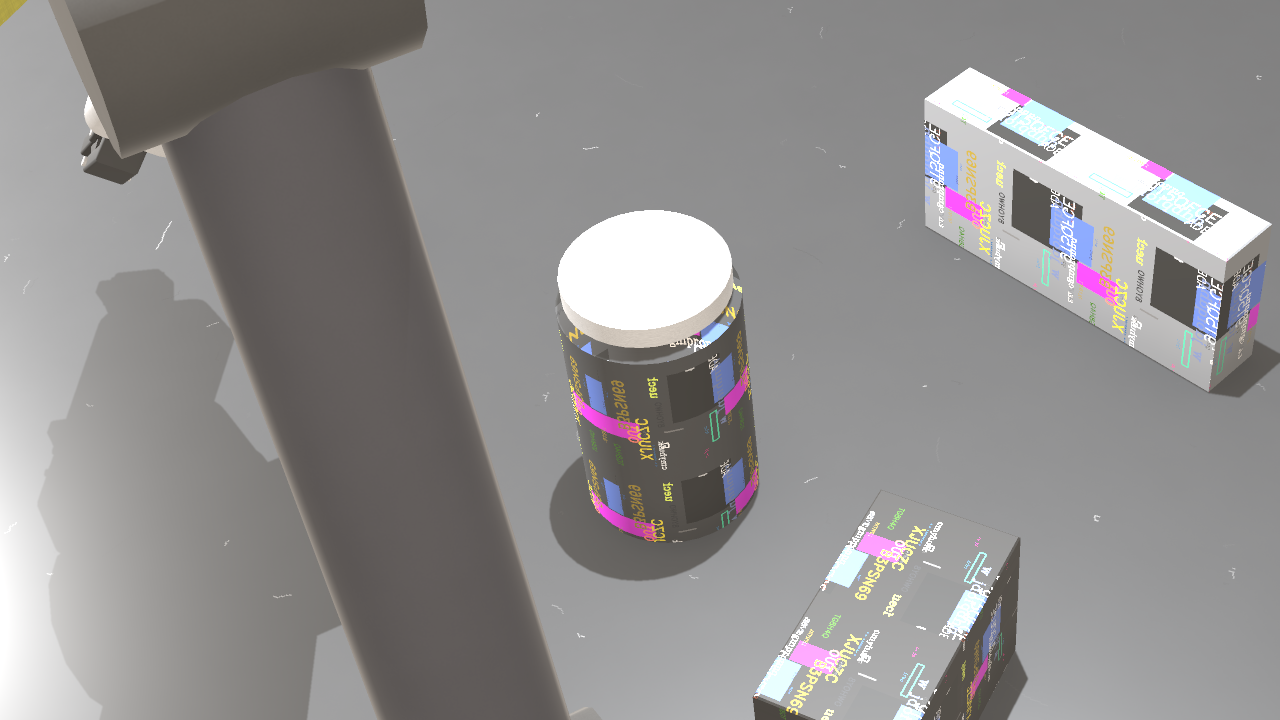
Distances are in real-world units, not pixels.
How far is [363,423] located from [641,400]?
0.33 meters

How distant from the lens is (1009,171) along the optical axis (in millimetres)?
1034

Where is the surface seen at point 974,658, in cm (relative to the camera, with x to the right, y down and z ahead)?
(14.1, 12.6, 84.6)

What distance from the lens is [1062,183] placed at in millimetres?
1007

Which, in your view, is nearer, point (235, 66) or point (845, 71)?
point (235, 66)

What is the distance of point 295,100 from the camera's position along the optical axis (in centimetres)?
53.3

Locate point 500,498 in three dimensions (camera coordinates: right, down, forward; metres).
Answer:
(-0.044, 0.044, 0.640)

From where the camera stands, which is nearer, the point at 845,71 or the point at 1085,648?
the point at 1085,648

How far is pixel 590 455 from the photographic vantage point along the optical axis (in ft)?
3.13

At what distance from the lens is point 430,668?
63.4 cm

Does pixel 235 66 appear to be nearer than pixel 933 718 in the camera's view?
Yes

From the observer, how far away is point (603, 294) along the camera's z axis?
88.8cm

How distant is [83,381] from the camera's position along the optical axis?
1101 millimetres

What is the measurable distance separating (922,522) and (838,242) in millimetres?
285

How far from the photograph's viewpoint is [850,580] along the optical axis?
848 millimetres

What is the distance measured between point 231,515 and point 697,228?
292 mm

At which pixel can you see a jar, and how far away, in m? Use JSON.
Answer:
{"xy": [659, 374], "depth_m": 0.888}

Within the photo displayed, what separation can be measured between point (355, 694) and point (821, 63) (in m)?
0.51
